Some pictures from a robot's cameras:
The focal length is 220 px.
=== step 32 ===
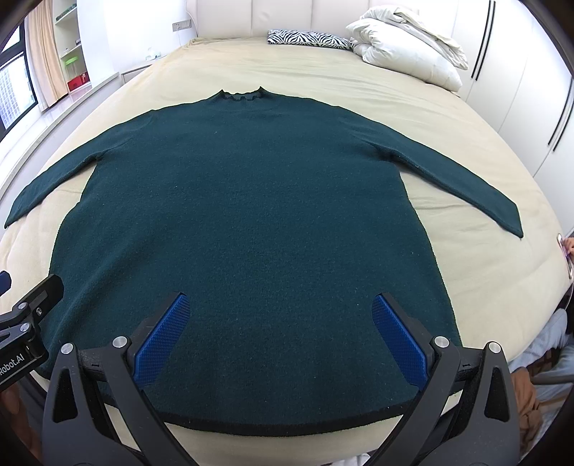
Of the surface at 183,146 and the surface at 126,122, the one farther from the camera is the surface at 126,122.
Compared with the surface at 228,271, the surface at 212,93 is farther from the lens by 267 millimetres.
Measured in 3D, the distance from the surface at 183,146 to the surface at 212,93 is 281 millimetres.
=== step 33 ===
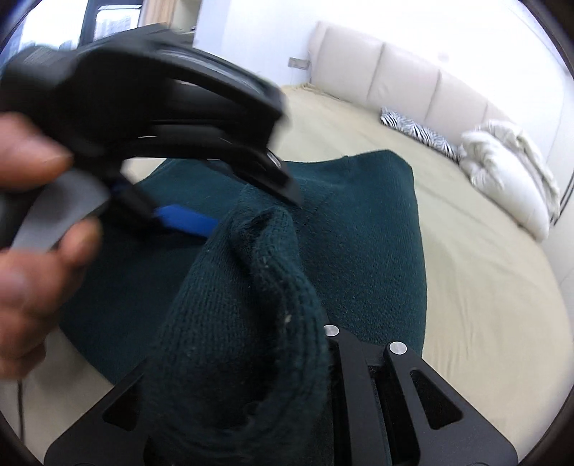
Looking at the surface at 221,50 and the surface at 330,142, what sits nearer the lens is the surface at 330,142.
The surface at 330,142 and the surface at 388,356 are 533 millimetres apart.
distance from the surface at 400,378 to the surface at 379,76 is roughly 1866 millimetres
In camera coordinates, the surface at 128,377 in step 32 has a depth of 50 millimetres.
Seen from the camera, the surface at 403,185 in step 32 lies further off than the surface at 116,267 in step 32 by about 108 millimetres.
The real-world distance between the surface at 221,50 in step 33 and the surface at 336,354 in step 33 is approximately 2117 millimetres.
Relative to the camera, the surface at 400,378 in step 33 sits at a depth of 53 millimetres.
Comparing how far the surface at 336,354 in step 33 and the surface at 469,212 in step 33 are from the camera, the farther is the surface at 469,212 in step 33.
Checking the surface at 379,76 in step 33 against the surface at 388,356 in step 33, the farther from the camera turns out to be the surface at 379,76 in step 33.
